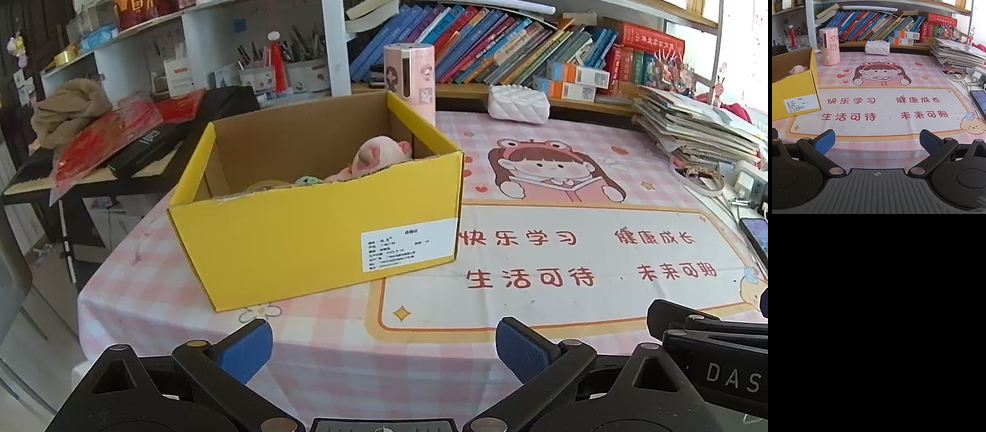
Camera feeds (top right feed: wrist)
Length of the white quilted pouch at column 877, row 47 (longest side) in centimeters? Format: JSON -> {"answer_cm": 12.2}
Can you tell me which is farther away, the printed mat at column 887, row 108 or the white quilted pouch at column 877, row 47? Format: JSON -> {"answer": "white quilted pouch"}
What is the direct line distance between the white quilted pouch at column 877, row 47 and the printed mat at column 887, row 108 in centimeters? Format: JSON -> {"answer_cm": 39.9}
